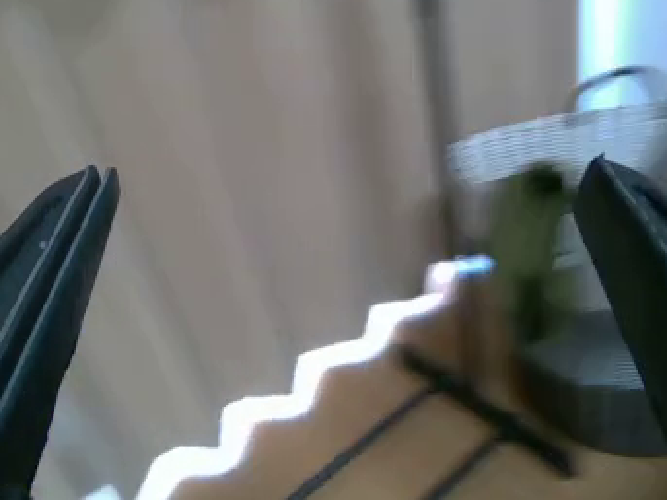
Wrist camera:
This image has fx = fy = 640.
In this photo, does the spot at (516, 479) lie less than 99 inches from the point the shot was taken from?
yes
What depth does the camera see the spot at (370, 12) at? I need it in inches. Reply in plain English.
From the viewpoint of this photo, the spot at (370, 12) is 40.8 inches away.
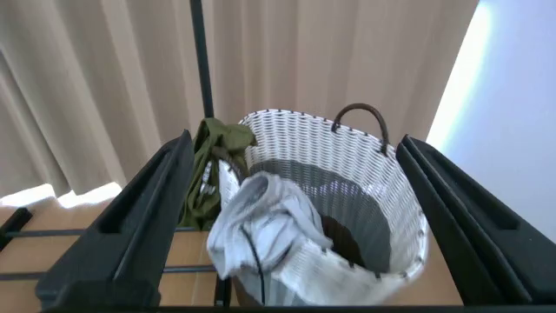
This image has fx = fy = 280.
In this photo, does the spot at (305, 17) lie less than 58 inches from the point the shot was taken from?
yes
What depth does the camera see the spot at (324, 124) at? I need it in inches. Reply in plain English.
From the viewpoint of this photo, the spot at (324, 124) is 27.0 inches away.
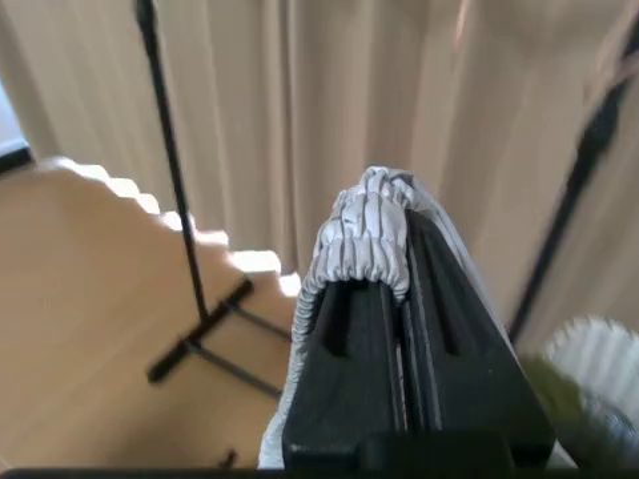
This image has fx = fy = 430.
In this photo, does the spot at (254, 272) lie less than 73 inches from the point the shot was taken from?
yes
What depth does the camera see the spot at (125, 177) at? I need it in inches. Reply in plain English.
From the viewpoint of this photo, the spot at (125, 177) is 56.3 inches away.
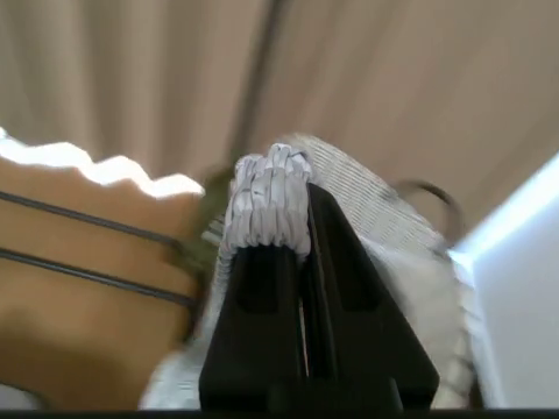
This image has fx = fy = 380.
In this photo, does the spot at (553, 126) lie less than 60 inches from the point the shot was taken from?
yes
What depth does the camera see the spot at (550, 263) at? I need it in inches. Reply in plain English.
From the viewpoint of this photo, the spot at (550, 263) is 33.1 inches away.
